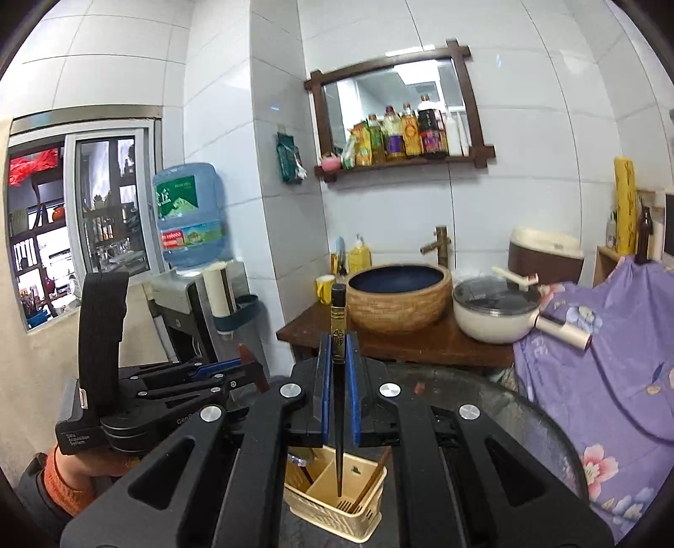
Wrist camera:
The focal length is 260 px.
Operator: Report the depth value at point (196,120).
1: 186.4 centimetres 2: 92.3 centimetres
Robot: 2
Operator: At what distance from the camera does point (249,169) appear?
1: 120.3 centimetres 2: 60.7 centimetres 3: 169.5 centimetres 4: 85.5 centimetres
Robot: 4
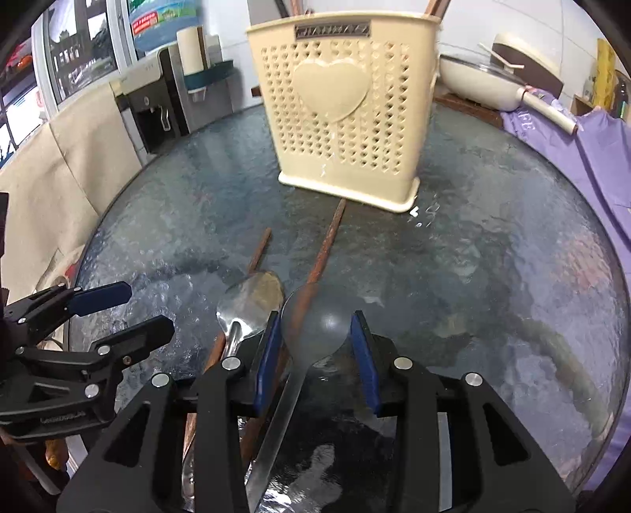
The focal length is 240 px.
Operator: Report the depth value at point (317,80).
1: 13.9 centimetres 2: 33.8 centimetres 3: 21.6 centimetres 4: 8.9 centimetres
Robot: 1
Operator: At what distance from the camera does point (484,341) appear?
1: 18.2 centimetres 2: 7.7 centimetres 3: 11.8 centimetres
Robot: 3
